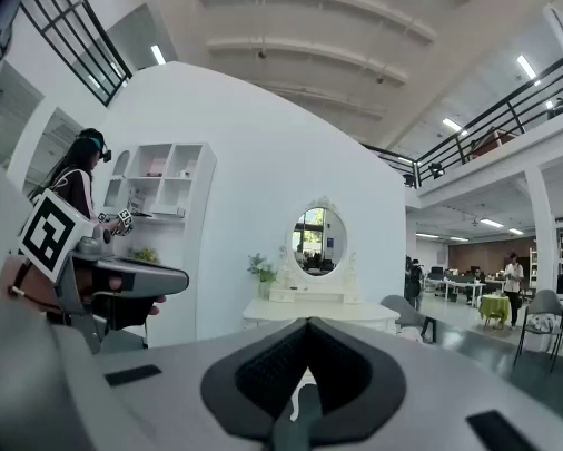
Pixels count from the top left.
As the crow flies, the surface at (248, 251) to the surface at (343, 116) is 5.36 m.
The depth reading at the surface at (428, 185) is 2.67 m.
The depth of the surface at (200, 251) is 1.35 m.
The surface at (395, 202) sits 1.46 m from the camera.
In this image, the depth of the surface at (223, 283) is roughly 1.32 m.
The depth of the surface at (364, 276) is 1.32 m.
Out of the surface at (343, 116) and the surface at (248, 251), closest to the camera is the surface at (248, 251).
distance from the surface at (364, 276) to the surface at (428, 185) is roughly 2.98 m
